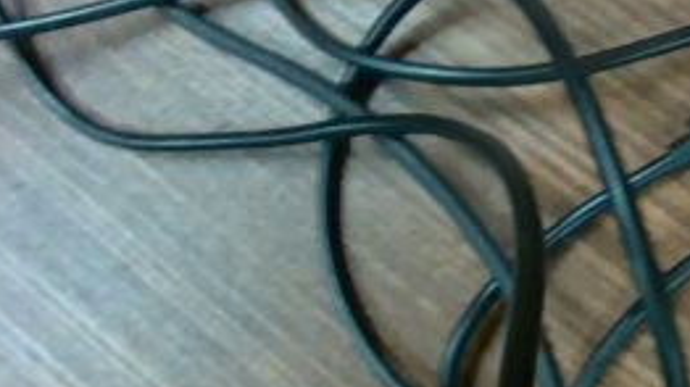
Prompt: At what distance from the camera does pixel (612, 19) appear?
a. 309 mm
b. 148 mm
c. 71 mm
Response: b.

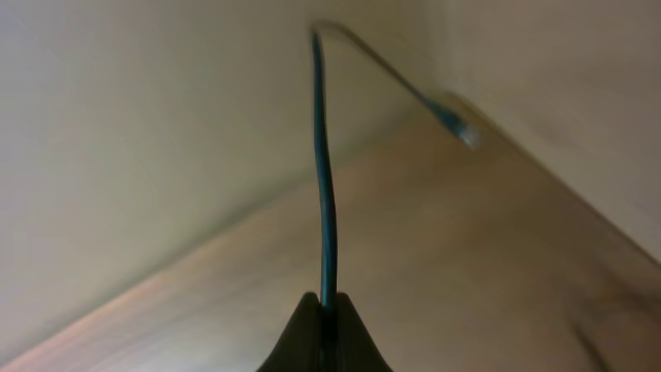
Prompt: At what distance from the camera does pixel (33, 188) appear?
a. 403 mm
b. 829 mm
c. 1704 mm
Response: a.

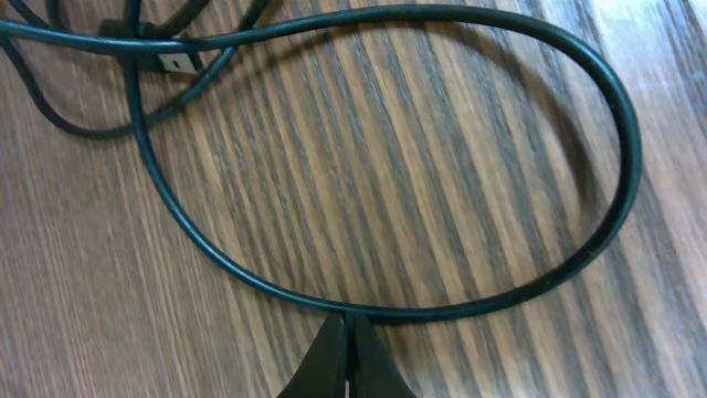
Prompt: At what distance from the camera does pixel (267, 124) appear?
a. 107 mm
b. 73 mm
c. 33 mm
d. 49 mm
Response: a.

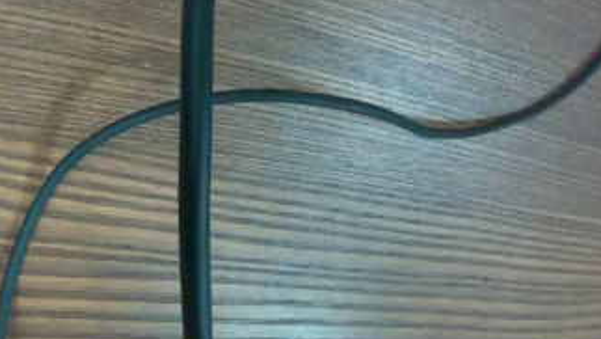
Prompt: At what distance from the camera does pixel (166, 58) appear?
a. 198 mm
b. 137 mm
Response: a.

